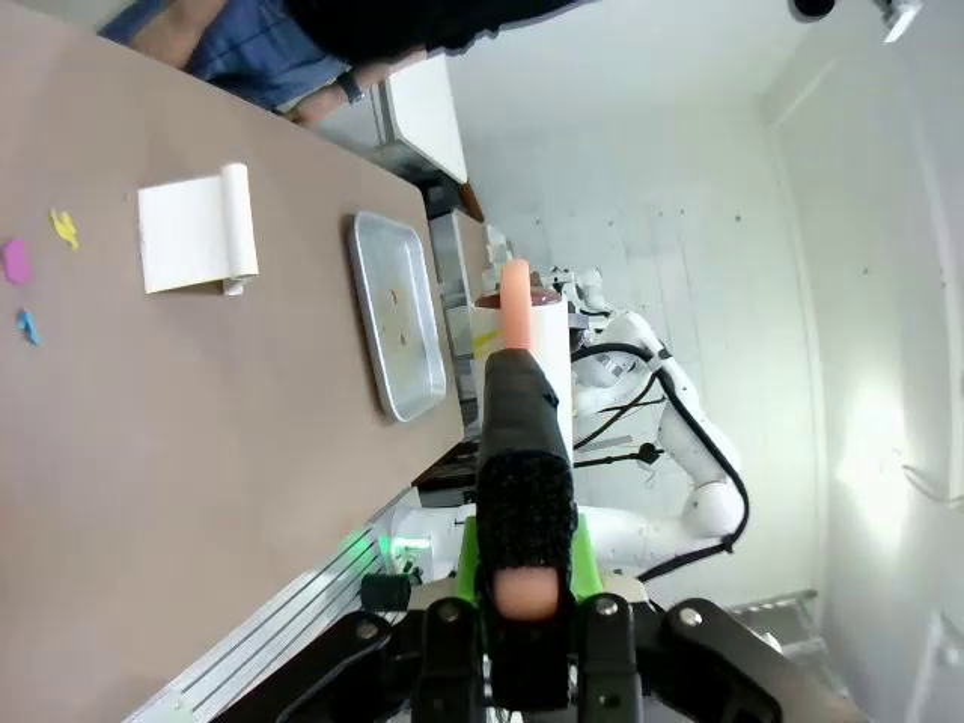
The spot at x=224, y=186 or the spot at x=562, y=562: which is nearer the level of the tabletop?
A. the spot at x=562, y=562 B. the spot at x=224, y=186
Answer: B. the spot at x=224, y=186
